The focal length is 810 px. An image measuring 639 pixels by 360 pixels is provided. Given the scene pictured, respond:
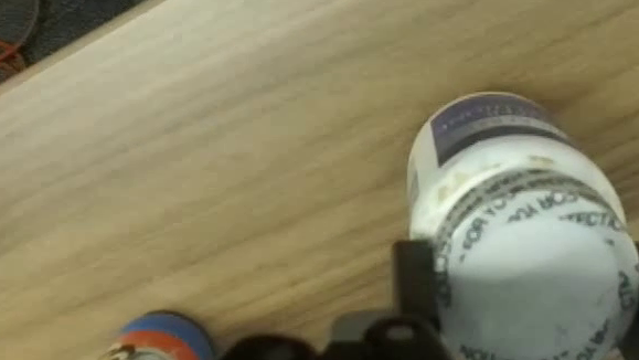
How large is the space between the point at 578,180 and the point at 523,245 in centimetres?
2.0

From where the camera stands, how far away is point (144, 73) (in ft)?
0.79

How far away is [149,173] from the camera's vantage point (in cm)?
24.9

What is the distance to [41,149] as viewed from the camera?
250 mm

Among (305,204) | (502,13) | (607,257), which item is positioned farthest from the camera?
(305,204)

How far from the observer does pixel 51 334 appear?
26.7 cm

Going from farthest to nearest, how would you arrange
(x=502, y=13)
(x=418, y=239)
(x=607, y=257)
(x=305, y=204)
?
(x=305, y=204), (x=502, y=13), (x=418, y=239), (x=607, y=257)

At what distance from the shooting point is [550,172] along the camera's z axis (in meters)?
0.16

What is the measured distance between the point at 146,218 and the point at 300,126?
0.06m

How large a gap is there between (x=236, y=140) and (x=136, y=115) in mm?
30

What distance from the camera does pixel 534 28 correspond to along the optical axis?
224mm

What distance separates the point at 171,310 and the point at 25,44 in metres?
1.20

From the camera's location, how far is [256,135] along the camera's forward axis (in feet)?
0.79

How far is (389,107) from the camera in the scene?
23.5 centimetres

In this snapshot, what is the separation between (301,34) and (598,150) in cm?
9.3

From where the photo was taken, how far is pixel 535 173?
0.524ft

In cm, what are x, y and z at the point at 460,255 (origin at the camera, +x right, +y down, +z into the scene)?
(2.7, 1.5, 15.5)

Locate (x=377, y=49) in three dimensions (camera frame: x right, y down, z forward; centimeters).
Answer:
(1.7, -3.7, 23.1)

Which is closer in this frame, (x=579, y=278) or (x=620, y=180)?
(x=579, y=278)

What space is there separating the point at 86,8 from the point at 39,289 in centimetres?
113.7

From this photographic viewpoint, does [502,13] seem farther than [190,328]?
No

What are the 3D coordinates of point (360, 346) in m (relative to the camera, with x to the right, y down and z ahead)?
(0.006, 0.026, 0.124)

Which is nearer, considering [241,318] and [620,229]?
[620,229]
